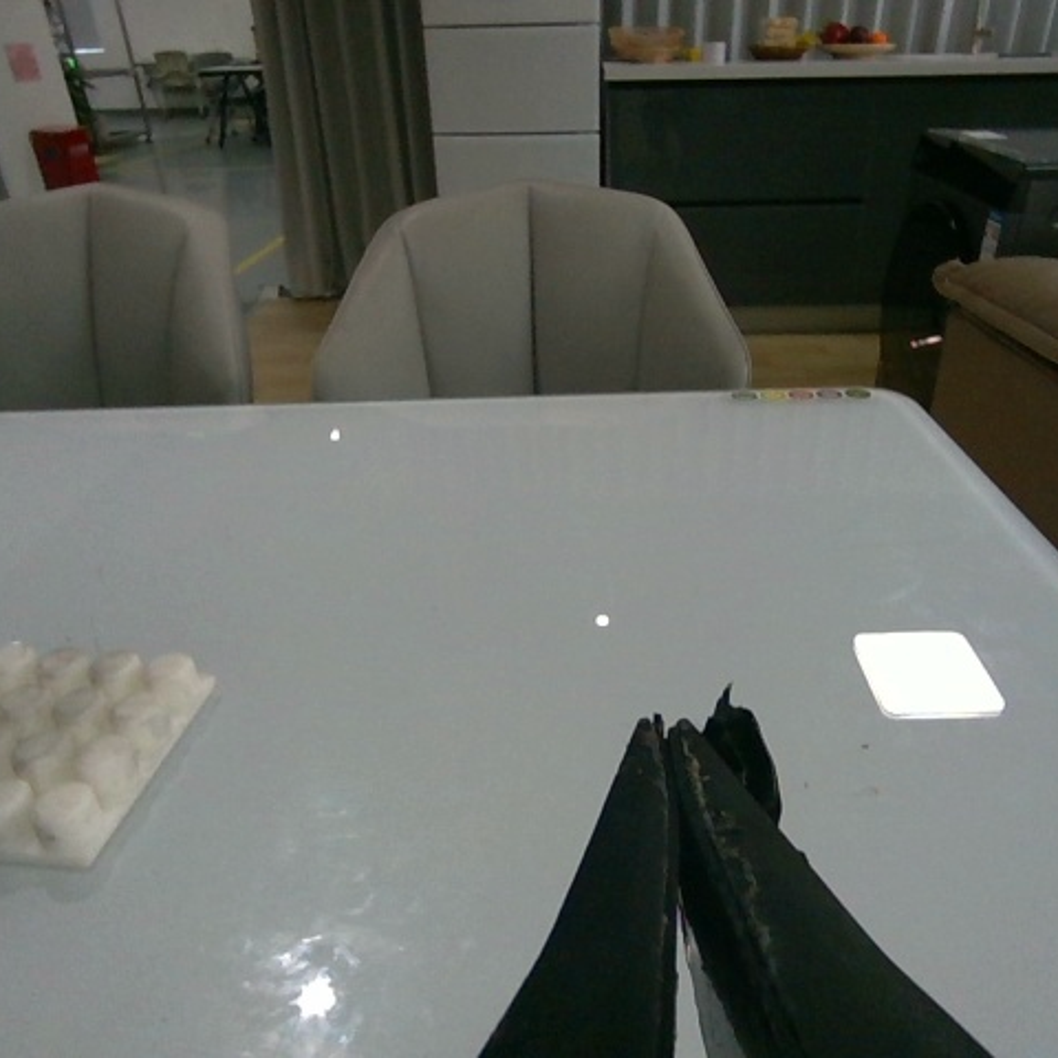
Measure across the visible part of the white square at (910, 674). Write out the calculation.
Physical span ~ 7.2 cm
Endpoints: (865, 674), (988, 674)
Span in pixels = 988 - 865 = 123 px
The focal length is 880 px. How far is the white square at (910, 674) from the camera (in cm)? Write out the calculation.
Depth = focal length * physical span / span in pixels = 880 * 7.2 / 123 = 51.5 cm
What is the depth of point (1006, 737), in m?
0.465
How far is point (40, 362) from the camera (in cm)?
102.0
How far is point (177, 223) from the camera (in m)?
0.978
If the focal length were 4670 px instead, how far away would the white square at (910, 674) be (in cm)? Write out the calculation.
Depth = focal length * physical span / span in pixels = 4670 * 7.2 / 123 = 273.4 cm
